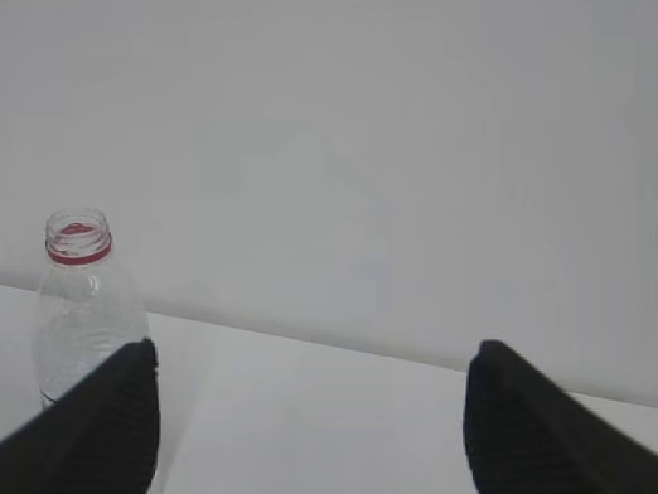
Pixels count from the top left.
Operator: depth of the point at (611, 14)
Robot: In camera coordinates, the point at (611, 14) has a depth of 395 millimeters.
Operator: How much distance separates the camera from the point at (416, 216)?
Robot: The point at (416, 216) appears at a camera distance of 504 millimeters.
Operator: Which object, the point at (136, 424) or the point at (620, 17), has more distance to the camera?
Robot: From the camera's viewpoint, the farther of the point at (136, 424) and the point at (620, 17) is the point at (620, 17).
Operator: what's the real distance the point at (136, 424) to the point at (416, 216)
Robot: A straight line from the point at (136, 424) to the point at (416, 216) would be 418 millimeters long.
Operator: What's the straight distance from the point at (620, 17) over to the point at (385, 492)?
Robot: The segment joining the point at (620, 17) and the point at (385, 492) has a length of 357 millimeters.
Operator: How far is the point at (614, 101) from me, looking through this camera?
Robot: The camera's distance to the point at (614, 101) comes out to 427 millimeters.
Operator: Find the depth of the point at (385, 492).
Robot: In camera coordinates, the point at (385, 492) has a depth of 452 millimeters.
